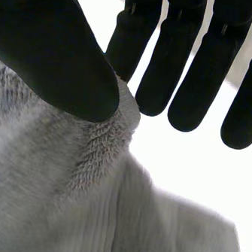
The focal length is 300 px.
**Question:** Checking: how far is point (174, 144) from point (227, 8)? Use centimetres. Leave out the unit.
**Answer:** 25.5

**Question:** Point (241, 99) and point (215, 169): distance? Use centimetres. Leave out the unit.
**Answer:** 25.2

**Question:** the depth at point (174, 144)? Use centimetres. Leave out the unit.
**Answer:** 36.3

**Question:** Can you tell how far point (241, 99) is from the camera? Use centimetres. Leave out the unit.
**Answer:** 12.0

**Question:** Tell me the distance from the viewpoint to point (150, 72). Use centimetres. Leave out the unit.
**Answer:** 13.7

